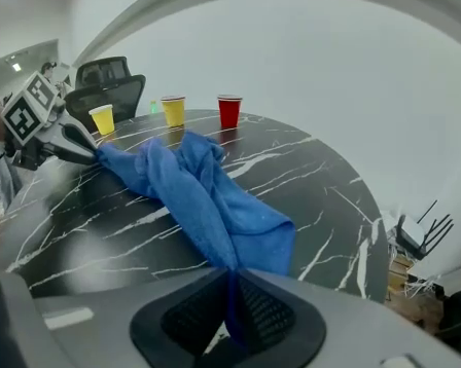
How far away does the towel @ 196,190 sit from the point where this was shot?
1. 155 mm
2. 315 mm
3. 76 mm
1
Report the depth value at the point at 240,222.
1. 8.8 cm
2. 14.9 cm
2
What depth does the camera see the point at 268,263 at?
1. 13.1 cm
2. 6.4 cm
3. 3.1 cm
1
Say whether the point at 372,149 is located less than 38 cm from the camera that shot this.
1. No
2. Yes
1
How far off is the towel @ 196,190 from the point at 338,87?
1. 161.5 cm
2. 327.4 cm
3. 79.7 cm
3
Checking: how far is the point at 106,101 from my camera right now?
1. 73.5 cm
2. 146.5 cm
1
